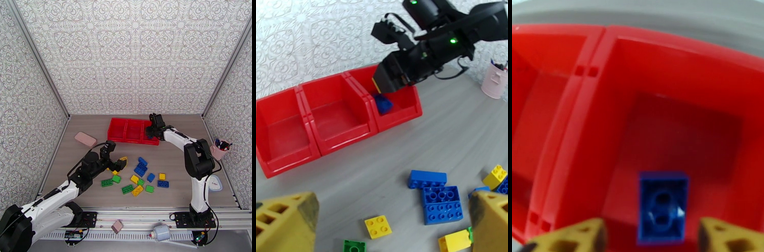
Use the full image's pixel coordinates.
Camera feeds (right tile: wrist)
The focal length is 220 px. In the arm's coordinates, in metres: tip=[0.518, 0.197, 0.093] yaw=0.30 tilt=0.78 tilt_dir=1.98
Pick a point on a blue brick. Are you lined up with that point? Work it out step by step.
Blue brick: pixel (662, 206)
Going straight down, the gripper lands at: (665, 215)
Gap right in the picture ≈ -0.002 m
Gap up in the picture ≈ 0.006 m
Picture right, in the arm's axes = (cos(yaw), sin(yaw)) = (cos(0.30), sin(0.30)) = (0.955, 0.296)
Picture up, in the arm's axes = (-sin(yaw), cos(yaw)) = (-0.296, 0.955)
Move = gap right · picture right + gap up · picture up = -0.002 · (0.955, 0.296) + 0.006 · (-0.296, 0.955) = (-0.004, 0.005) m
Goal = tip + move = (0.518, 0.197) + (-0.004, 0.005) = (0.514, 0.202) m
Distance to move = √((-0.004)² + 0.005²) = 0.006 m
Lined up (within 0.02 m)? 0.006 < 0.02, so yes
